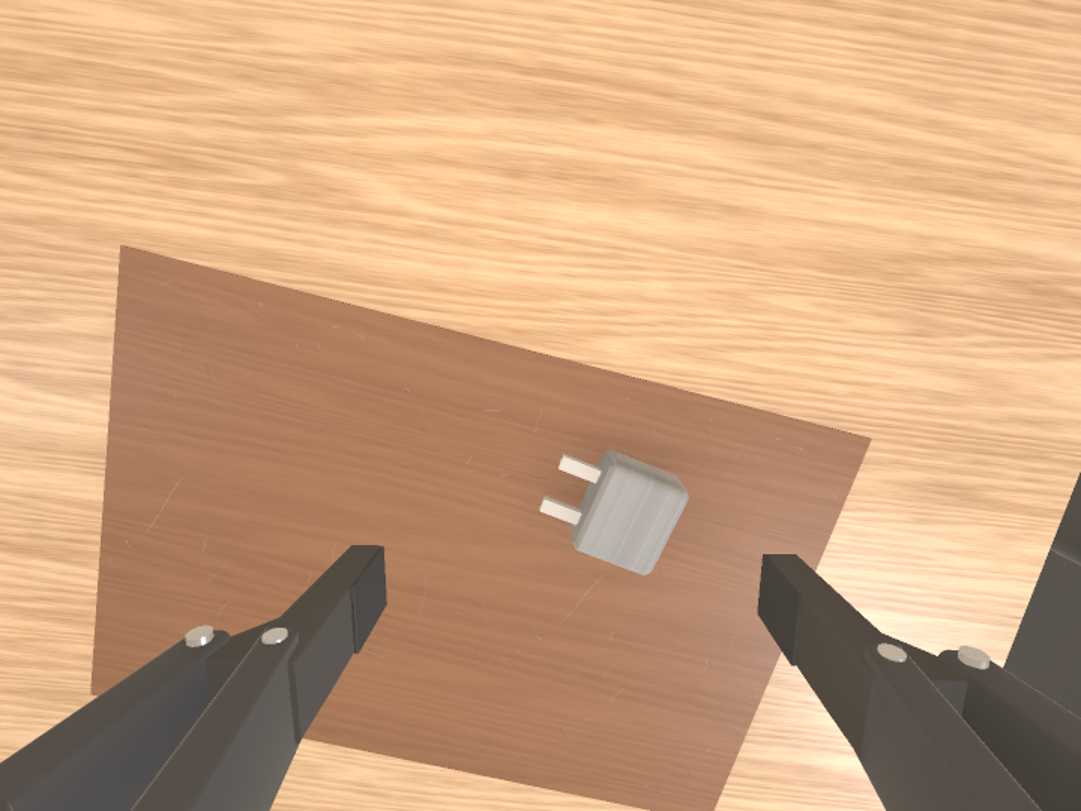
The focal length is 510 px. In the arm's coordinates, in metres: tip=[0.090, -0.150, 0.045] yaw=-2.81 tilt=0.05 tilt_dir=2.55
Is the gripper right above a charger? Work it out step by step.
Charger: at (622, 509)
Going straight down, the gripper lands at: (558, 460)
Offset right in the picture ≈ 0.027 m
Offset up in the picture ≈ -0.014 m
Picture right, in the arm's axes = (cos(yaw), sin(yaw)) = (cos(-2.81), sin(-2.81)) = (-0.946, -0.326)
Picture up, in the arm's axes = (-sin(yaw), cos(yaw)) = (0.326, -0.946)
Move = offset right × picture right + offset up × picture up = 0.027 × (-0.946, -0.326) + (-0.014) × (0.326, -0.946) = (-0.030, 0.004) m
Goal = tip + move = (0.090, -0.150) + (-0.030, 0.004) = (0.060, -0.146) m
Length of the move = √((-0.030)² + 0.004²) = 0.030 m
Lined up (within 0.02 m)? 0.030 ≥ 0.02, so no
